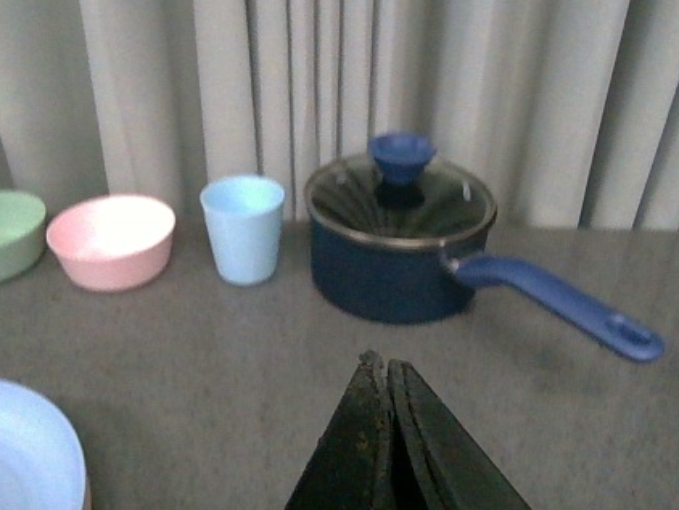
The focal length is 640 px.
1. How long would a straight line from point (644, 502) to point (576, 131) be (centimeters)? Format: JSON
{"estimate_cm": 37.1}
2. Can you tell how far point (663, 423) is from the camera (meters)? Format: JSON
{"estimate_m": 0.477}
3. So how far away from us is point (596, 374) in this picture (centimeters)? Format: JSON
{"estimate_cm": 51.8}
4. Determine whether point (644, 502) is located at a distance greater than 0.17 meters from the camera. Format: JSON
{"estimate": true}
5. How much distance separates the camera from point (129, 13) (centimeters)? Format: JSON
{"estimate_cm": 57.9}
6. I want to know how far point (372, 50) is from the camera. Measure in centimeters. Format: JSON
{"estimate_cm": 61.9}
